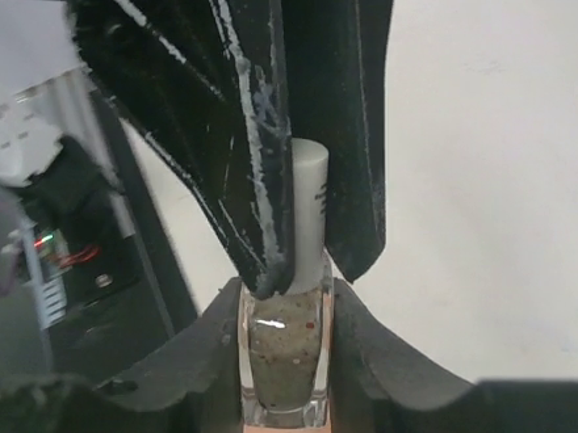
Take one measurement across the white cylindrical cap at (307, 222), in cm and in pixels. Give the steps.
Actual span ≈ 3.0 cm
Opposite edges: (305, 290), (311, 140)
Span in pixels = sqrt((311 - 305)^2 + (290 - 140)^2) = 150 px
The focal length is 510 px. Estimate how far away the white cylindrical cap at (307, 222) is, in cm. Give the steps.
Depth = focal length * actual span / span in pixels = 510 * 3.0 / 150 = 10.2 cm
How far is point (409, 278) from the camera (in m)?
0.54
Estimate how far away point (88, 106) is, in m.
0.74
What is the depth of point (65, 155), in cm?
51.6
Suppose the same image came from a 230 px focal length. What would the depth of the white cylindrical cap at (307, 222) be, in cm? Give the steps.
Depth = focal length * actual span / span in pixels = 230 * 3.0 / 150 = 4.6 cm
